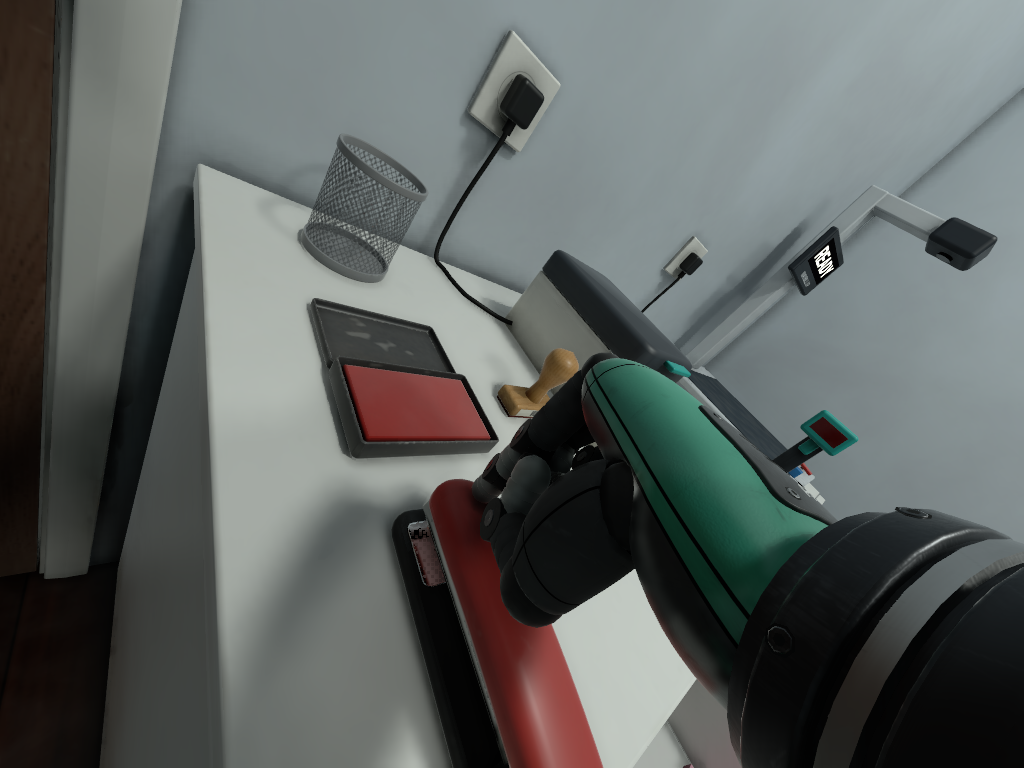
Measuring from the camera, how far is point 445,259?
55.7cm

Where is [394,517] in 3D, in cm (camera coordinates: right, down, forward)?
(-6.5, 7.4, 21.0)

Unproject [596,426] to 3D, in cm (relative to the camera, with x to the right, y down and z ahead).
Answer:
(2.6, 1.3, 11.6)

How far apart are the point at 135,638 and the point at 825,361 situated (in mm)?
1602

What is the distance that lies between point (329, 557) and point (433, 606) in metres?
0.053

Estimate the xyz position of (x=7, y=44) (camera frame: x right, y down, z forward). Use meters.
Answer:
(-0.352, -0.237, 0.266)

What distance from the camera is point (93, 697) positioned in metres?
0.598

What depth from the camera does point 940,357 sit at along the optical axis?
101.1 centimetres

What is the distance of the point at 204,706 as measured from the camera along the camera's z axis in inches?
7.27

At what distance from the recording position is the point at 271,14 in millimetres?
309

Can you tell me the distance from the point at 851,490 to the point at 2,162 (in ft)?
5.489

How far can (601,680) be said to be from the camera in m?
0.216

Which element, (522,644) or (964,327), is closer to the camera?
(522,644)

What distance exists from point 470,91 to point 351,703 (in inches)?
20.24

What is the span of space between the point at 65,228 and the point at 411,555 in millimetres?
439

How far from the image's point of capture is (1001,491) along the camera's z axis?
3.022 feet

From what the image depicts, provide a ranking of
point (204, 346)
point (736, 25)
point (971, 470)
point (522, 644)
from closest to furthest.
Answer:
point (522, 644), point (204, 346), point (736, 25), point (971, 470)

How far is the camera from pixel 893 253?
3.584 ft

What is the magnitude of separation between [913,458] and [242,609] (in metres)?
1.479

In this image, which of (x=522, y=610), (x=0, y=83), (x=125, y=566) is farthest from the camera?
(x=125, y=566)

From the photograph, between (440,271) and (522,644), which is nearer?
(522,644)

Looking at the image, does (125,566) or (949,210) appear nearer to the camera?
(125,566)

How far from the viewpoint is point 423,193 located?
14.22 inches
